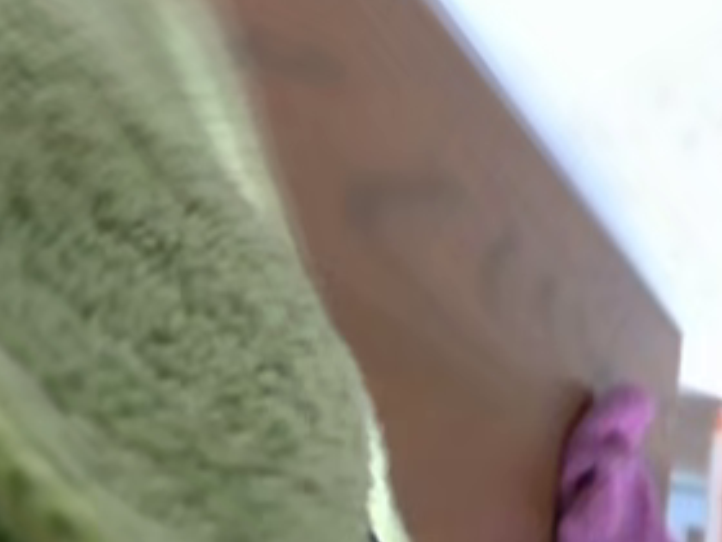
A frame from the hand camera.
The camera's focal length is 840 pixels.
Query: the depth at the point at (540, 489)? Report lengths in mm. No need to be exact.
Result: Its depth is about 518 mm.
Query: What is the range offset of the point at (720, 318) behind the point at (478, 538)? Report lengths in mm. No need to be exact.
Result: 396 mm behind.
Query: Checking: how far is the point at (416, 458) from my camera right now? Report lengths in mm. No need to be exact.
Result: It's roughly 370 mm from the lens.
